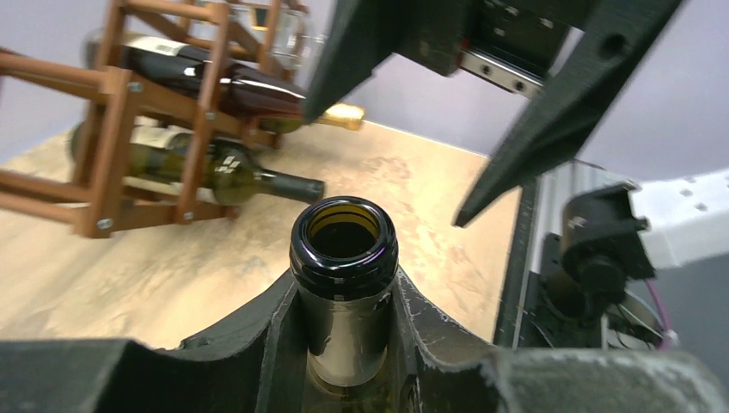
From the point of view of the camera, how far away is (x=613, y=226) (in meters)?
0.316

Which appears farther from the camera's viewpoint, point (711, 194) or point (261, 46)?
point (261, 46)

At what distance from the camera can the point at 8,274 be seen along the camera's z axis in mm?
407

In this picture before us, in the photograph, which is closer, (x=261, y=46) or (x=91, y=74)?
(x=91, y=74)

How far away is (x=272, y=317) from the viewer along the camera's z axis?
0.088 m

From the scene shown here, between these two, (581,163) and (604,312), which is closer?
(604,312)

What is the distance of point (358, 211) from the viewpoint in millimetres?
108

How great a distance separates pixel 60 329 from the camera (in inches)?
14.55

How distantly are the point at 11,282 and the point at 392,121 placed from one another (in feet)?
1.901

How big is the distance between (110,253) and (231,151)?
193 millimetres

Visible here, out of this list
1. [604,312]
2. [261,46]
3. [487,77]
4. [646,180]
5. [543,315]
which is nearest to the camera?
[487,77]

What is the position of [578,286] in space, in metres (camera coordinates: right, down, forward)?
(0.213, 0.080, 0.374)

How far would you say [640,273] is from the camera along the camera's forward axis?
1.049 feet

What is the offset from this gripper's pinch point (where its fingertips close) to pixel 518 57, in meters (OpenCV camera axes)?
(0.087, -0.105, 0.048)

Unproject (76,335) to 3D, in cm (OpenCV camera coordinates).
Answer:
(-29.2, 12.7, 36.6)

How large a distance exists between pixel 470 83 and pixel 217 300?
1.620 ft

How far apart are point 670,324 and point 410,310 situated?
0.471m

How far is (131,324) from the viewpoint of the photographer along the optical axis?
0.378 m

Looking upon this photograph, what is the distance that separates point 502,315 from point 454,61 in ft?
1.024

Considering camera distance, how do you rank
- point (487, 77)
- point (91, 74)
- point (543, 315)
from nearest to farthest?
point (487, 77) < point (91, 74) < point (543, 315)

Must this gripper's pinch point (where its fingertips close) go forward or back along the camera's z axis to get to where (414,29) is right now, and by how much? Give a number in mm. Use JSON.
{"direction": "forward", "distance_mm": 54}

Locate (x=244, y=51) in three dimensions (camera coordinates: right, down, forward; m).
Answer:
(-0.154, -0.193, 0.455)

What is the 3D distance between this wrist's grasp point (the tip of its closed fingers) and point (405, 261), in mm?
318

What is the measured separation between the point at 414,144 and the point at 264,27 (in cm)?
28.9

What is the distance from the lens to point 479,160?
61.2cm

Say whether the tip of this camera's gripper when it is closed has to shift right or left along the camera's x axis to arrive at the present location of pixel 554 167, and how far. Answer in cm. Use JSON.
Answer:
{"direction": "right", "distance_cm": 9.0}

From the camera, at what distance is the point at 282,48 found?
0.540 metres
